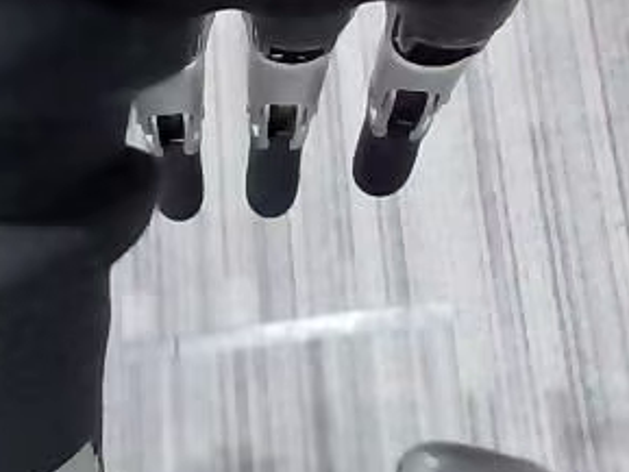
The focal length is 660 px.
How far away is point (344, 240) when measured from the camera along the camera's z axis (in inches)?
24.04

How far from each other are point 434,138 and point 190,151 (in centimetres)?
50.7

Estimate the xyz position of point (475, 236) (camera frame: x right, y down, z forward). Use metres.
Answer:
(0.133, 0.003, 0.598)

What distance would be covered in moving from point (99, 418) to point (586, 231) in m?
0.572

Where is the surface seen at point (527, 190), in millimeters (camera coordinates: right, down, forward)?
(175, -34, 609)

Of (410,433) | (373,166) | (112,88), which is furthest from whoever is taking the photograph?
(410,433)

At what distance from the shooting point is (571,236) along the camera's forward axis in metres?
0.588

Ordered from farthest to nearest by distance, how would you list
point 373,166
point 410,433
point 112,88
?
1. point 410,433
2. point 373,166
3. point 112,88

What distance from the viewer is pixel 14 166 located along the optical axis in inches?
2.00

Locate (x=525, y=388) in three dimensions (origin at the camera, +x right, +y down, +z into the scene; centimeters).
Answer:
(16.6, 12.2, 54.5)

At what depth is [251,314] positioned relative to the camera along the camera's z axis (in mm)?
598

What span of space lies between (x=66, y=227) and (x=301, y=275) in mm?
548

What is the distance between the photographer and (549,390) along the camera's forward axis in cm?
54.2

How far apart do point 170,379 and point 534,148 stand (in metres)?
0.373

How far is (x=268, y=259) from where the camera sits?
61.4 centimetres

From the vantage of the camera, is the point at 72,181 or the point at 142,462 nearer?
the point at 72,181

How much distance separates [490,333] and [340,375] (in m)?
0.125

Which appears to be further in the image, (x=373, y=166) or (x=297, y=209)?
(x=297, y=209)

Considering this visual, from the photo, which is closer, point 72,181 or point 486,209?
point 72,181

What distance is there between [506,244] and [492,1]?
52.3 cm

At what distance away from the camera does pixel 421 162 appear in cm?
63.0

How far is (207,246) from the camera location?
2.062 feet

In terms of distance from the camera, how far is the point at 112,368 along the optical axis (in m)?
0.602
